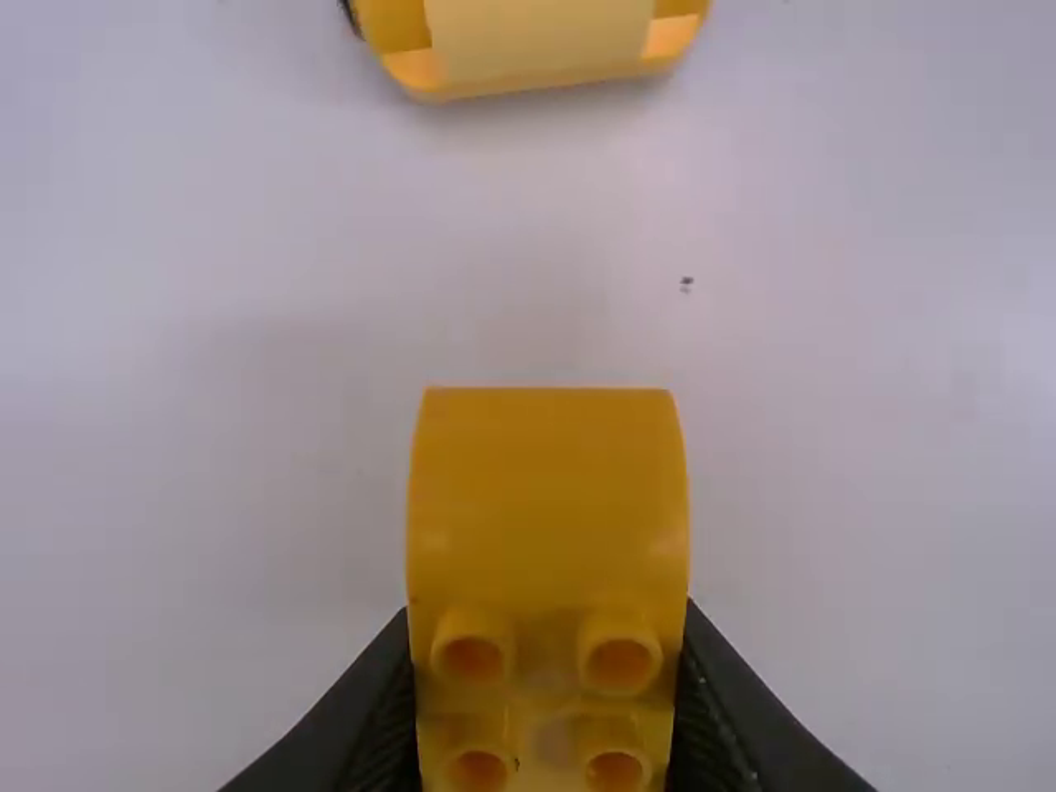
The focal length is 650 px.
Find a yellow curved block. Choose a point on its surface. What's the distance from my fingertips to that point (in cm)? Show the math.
Where the fingertips would meet: pixel (545, 635), depth ≈ 9.5 cm
Yellow curved block: pixel (548, 507), depth ≈ 7.3 cm
Ahead = object depth - fingertip depth = 7.3 - 9.5 = -2.2 cm
Right of the fingertips ≈ 0.0 cm
Down from the fingertips ≈ -2.3 cm
Total distance = √(ahead² + right² + down²) = √((-2.2)² + 0.0² + (-2.3)²) = 3.2 cm
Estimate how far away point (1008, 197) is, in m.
0.125
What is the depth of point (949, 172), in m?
0.124
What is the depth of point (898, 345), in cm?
13.1
